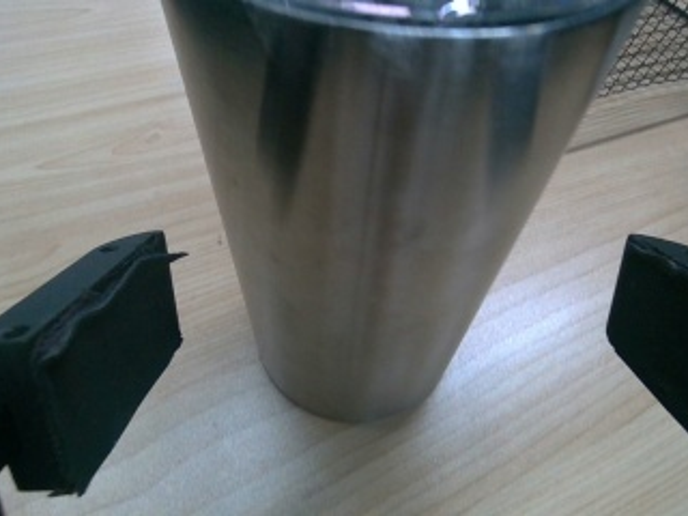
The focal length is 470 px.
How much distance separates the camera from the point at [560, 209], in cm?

25.6

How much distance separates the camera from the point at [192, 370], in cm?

19.9

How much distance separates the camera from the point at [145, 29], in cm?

35.0

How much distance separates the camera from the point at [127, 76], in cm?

31.6

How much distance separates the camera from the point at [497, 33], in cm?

6.0

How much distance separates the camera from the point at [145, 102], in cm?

30.1

